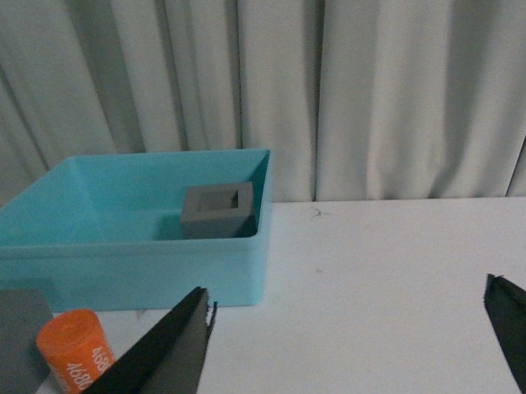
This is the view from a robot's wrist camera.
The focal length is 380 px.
- If this shot were printed on clear film and looked at from the back, would the orange cylinder seen at (73,344) appear on the right or left of the square-recess gray cube seen at (218,210)? Answer in JSON.
- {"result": "right"}
- To help a person at the camera spot the square-recess gray cube seen at (218,210), should I tell them it's right or left of the orange cylinder seen at (73,344)? Answer in JSON.
- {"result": "right"}
